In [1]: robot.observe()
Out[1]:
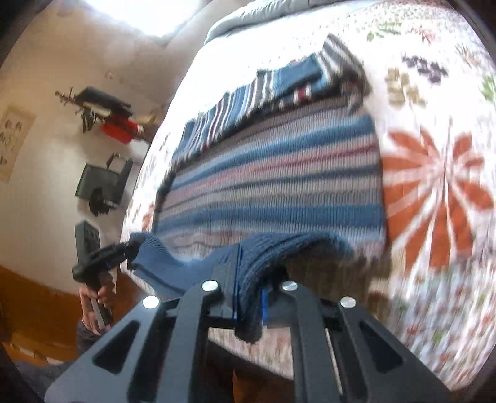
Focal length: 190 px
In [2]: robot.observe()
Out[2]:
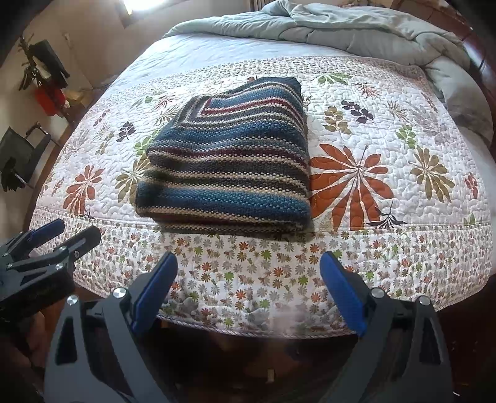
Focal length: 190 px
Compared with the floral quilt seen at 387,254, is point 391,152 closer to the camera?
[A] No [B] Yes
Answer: A
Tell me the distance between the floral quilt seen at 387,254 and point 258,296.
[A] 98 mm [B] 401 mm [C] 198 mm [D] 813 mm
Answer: C
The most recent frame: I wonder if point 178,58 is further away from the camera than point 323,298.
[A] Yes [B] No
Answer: A
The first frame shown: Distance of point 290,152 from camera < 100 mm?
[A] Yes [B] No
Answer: B
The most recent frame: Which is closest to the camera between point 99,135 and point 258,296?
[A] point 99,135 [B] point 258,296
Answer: B
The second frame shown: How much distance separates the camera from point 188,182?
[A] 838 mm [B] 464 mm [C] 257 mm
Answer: C
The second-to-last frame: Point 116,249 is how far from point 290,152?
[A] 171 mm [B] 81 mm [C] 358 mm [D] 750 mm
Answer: C
